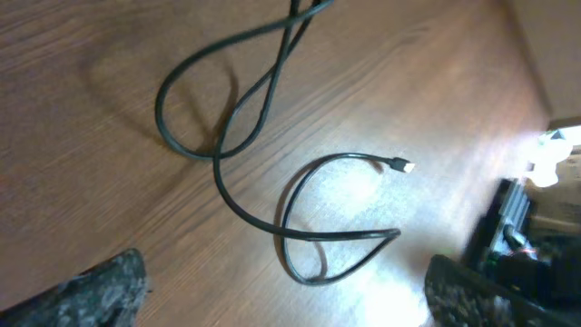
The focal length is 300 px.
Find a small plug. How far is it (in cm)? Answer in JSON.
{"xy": [400, 164], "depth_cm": 36.6}
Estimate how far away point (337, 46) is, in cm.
35.0
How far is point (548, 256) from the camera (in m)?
0.397
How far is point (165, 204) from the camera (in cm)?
23.1
